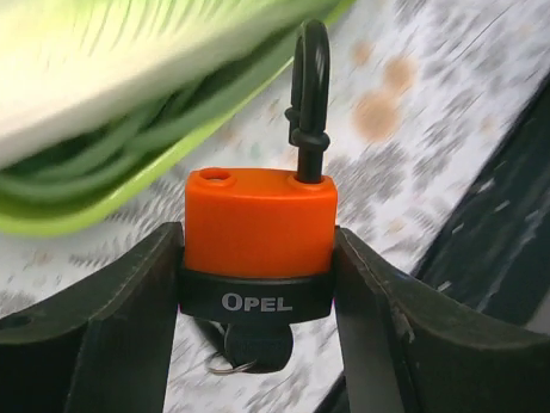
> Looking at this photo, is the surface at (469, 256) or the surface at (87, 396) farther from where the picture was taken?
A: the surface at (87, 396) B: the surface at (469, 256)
B
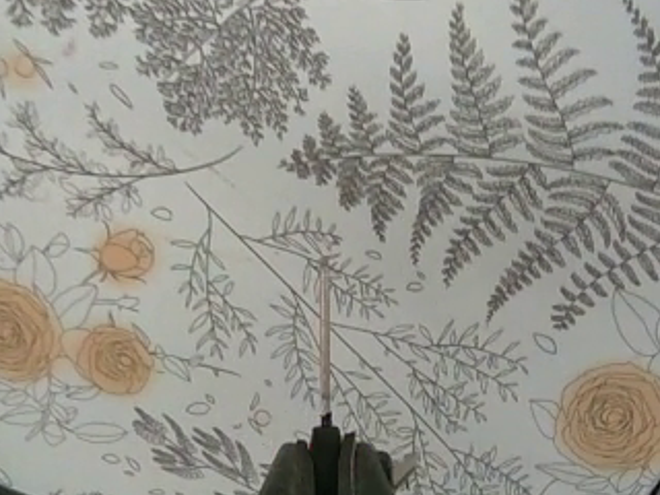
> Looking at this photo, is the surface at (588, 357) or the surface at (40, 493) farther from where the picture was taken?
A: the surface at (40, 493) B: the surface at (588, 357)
A
